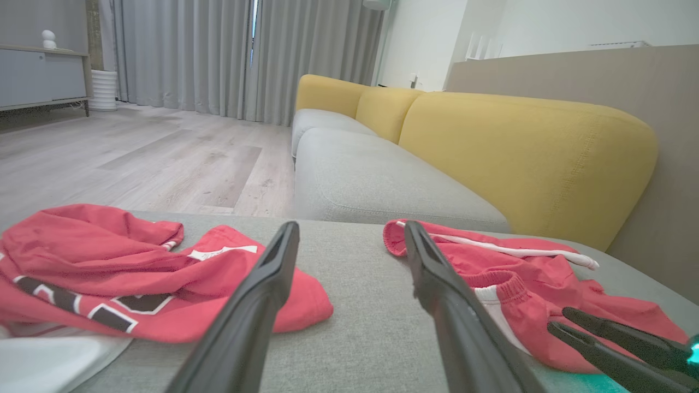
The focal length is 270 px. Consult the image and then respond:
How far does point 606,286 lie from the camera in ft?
1.281

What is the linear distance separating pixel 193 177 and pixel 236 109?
2225 mm

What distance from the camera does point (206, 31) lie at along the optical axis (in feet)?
9.528

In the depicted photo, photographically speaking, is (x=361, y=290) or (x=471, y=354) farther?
(x=361, y=290)

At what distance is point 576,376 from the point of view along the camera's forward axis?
210 mm

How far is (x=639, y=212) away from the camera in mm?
736

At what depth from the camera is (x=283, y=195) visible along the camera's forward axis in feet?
4.622

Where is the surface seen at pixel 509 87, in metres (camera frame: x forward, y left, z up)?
(1.266, -0.771, 0.588)

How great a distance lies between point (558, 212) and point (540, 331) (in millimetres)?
620

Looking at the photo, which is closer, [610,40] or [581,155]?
[581,155]

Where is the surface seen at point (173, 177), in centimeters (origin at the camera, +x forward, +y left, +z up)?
(136.8, 91.6, 16.6)

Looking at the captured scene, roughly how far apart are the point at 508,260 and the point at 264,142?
2399 mm

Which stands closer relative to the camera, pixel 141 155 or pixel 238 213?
pixel 238 213

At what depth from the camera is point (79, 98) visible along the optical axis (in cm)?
200.0

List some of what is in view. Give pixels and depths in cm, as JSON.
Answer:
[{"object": "pale wood floor", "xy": [163, 158], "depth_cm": 158.8}, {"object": "sofa", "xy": [518, 153], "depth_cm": 80.1}]

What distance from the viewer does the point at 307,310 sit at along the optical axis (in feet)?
0.712

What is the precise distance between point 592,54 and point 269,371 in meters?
1.349

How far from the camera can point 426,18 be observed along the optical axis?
6.949ft
